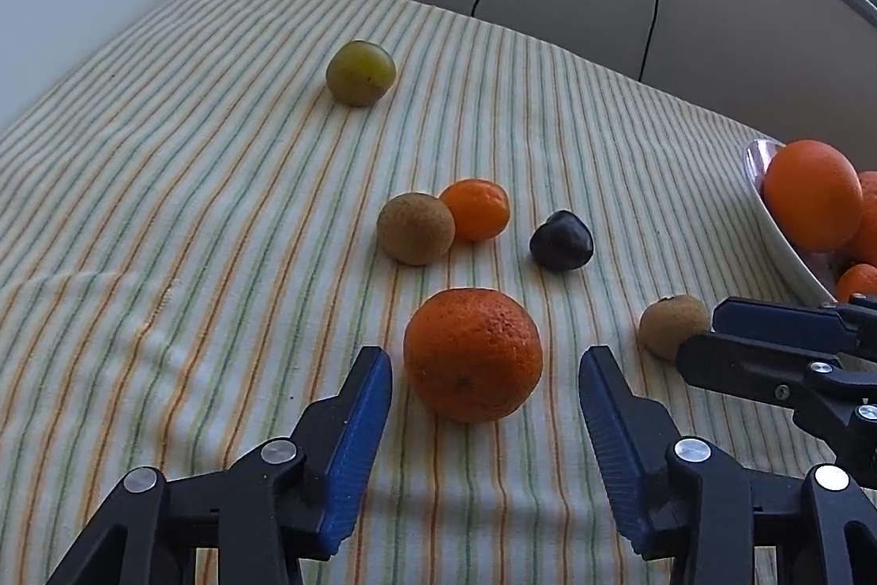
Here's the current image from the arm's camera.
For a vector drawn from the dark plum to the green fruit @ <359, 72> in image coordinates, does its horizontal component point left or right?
left

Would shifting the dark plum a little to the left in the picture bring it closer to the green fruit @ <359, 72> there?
yes

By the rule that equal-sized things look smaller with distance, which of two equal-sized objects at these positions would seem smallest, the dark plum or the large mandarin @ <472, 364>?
the dark plum

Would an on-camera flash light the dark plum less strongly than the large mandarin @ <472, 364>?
yes

